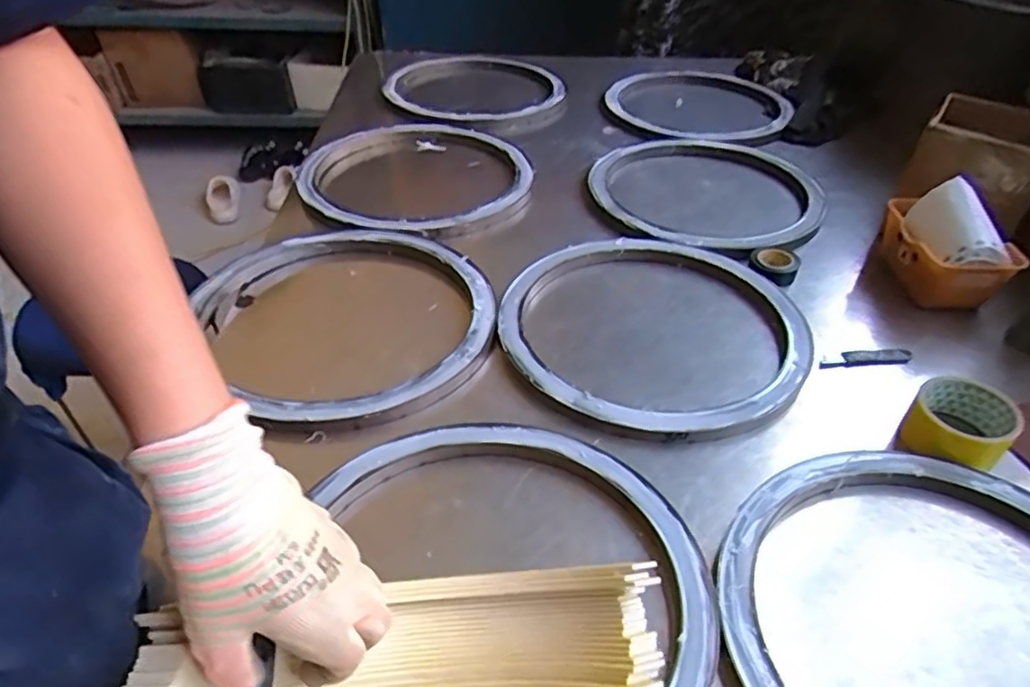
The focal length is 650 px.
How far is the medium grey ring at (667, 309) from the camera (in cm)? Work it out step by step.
Edges: (500, 301), (811, 369)
Real size ≈ 35.1 cm
Size in the image = sqrt((811 - 500)^2 + (369 - 301)^2) = 318 px
Distance from the camera = focal length * real size / size in the image = 650 * 35.1 / 318 = 71.7 cm
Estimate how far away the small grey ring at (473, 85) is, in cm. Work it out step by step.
Edges: (381, 89), (565, 89)
Real size ≈ 33.6 cm
Size in the image = 565 - 381 = 184 px
Distance from the camera = focal length * real size / size in the image = 650 * 33.6 / 184 = 118.7 cm
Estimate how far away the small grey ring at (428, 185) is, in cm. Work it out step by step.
Edges: (298, 167), (529, 193)
Real size ≈ 33.7 cm
Size in the image = sqrt((529 - 298)^2 + (193 - 167)^2) = 232 px
Distance from the camera = focal length * real size / size in the image = 650 * 33.7 / 232 = 94.4 cm
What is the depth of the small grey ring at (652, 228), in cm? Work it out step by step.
Edges: (589, 168), (822, 219)
Real size ≈ 34.5 cm
Size in the image = sqrt((822 - 589)^2 + (219 - 168)^2) = 239 px
Distance from the camera = focal length * real size / size in the image = 650 * 34.5 / 239 = 93.8 cm
